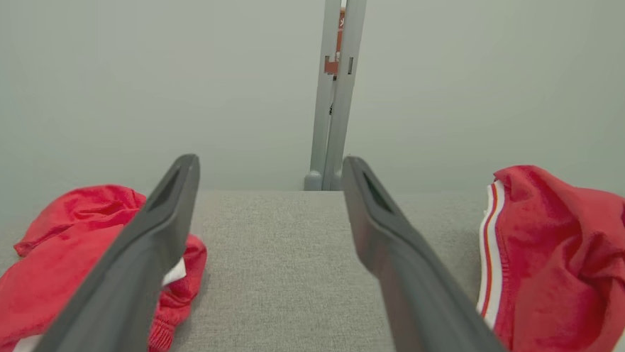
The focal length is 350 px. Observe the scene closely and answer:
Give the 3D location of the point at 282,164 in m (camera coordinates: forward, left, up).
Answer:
(0.784, 0.068, 0.027)

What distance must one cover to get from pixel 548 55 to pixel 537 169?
1.953ft

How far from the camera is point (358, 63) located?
0.71 meters

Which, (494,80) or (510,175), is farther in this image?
(494,80)

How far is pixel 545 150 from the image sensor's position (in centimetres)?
90.5

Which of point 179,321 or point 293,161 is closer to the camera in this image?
point 179,321

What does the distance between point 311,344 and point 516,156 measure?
808 millimetres

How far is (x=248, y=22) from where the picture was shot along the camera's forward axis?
0.63 m

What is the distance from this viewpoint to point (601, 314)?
0.24 metres

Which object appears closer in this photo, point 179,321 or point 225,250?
point 179,321

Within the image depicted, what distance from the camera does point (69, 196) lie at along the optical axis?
345 mm

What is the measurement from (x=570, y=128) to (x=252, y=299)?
2.974ft

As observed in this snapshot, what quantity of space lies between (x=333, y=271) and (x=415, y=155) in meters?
0.56

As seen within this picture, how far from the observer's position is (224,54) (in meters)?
0.64

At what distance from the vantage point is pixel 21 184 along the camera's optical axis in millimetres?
669

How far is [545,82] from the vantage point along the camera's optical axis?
816 millimetres

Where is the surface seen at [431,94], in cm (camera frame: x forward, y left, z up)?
(77.2, -25.0, 17.6)
